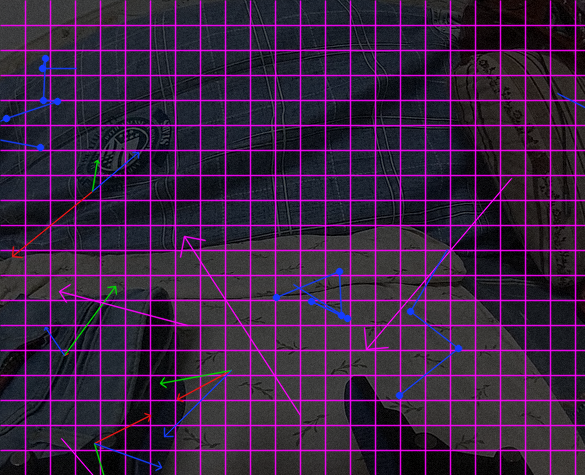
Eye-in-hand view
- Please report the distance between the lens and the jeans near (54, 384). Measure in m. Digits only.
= 0.147
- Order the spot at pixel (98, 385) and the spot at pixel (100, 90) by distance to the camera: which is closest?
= spot at pixel (98, 385)
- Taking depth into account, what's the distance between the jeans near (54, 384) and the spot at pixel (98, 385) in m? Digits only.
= 0.044
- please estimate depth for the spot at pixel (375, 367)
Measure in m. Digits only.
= 0.209
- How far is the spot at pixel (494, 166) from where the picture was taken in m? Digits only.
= 0.343
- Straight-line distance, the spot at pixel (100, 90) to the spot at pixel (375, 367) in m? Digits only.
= 0.552
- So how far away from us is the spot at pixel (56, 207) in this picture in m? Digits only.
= 0.391
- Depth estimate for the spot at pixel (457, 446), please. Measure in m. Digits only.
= 0.150
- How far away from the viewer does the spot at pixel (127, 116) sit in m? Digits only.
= 0.425
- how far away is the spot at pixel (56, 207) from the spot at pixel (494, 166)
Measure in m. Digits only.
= 0.634
